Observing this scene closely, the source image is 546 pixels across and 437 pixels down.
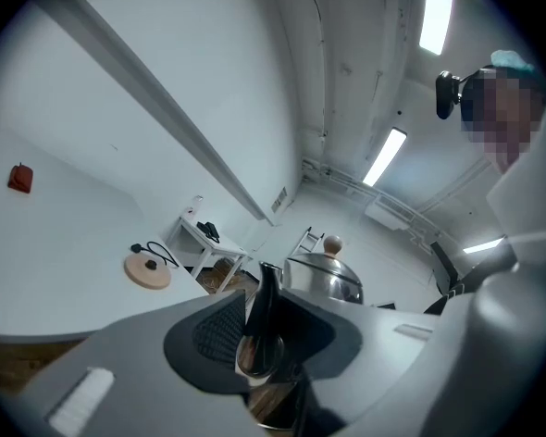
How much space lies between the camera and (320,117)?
189.6 centimetres

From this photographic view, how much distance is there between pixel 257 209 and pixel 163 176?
1.758 meters

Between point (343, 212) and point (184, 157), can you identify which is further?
point (343, 212)

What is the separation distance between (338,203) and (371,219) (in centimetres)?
94.9

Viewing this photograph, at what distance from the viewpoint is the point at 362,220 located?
3.195 meters

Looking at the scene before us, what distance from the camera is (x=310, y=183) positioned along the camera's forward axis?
374.9 centimetres

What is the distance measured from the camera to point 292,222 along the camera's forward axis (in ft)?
11.609

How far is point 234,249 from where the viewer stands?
1.484 metres

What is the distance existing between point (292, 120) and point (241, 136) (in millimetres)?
1122

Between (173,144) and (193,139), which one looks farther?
(193,139)

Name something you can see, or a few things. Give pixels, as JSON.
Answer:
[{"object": "dark spout", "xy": [262, 308]}]

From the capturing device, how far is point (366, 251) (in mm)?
2968

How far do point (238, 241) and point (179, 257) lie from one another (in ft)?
4.082

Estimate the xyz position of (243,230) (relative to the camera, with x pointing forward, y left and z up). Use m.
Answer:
(2.625, 0.559, -0.221)

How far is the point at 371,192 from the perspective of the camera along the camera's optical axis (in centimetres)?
273.1

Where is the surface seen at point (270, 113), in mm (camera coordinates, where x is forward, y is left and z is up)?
(1469, 12, 1269)

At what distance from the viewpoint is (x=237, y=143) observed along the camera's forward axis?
1.312m
